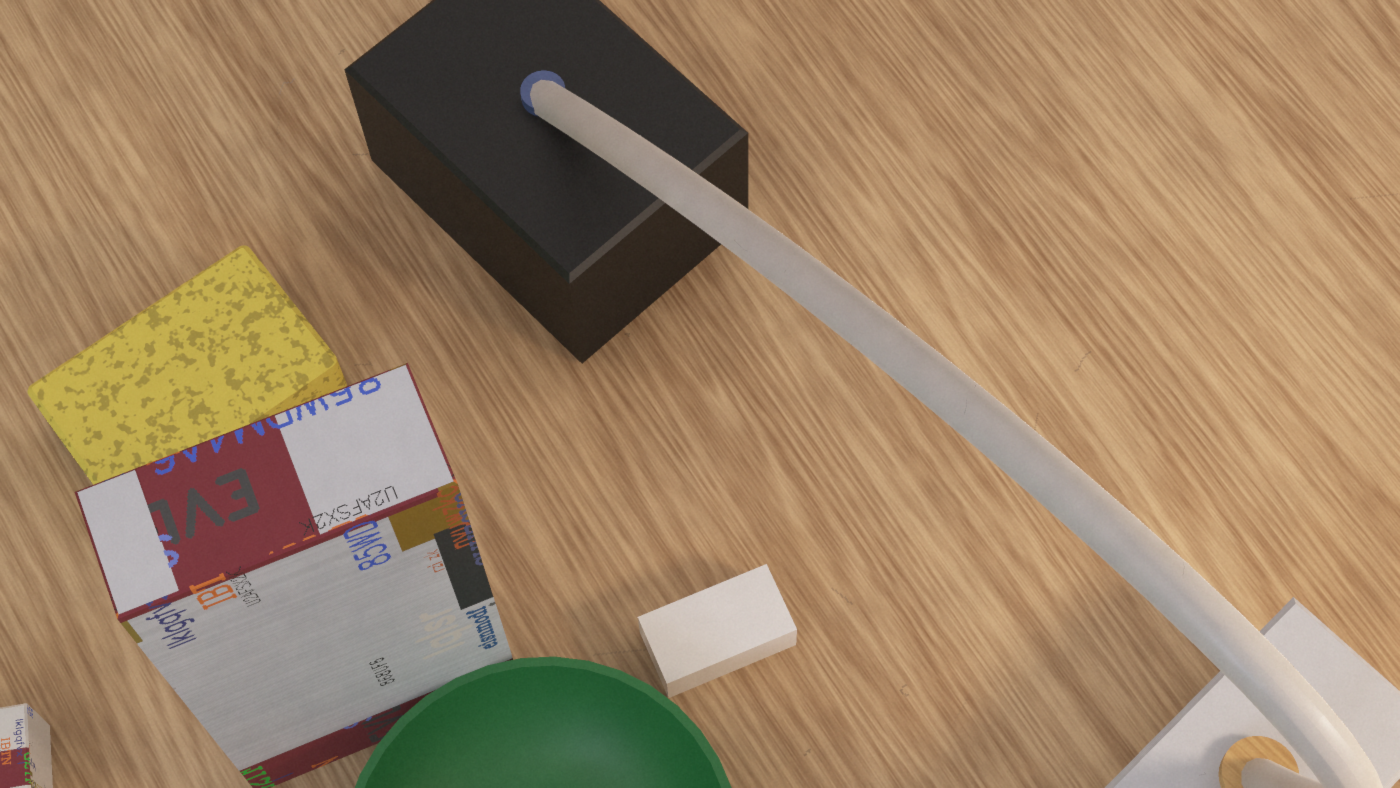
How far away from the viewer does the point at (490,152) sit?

76 cm

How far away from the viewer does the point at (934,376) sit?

57 cm

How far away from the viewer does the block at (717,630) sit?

74 cm

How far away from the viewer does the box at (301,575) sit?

60 cm

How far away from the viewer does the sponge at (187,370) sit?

77 cm

